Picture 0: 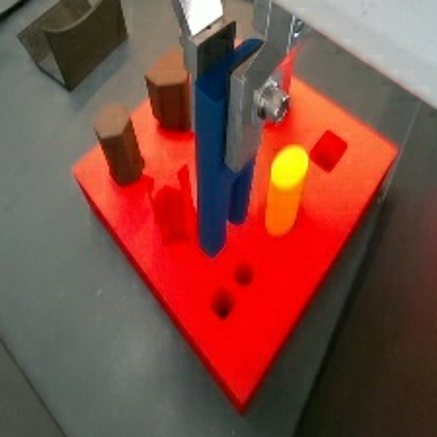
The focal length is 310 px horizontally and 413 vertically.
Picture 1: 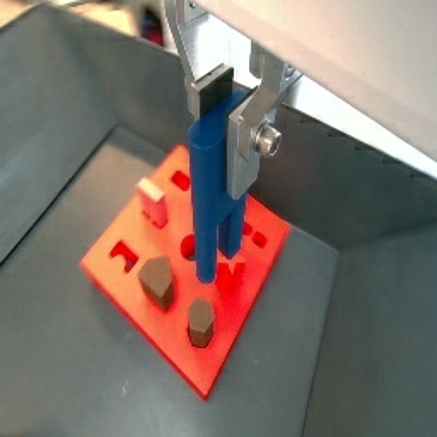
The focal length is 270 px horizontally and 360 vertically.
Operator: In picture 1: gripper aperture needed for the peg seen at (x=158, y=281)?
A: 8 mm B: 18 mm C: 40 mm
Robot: C
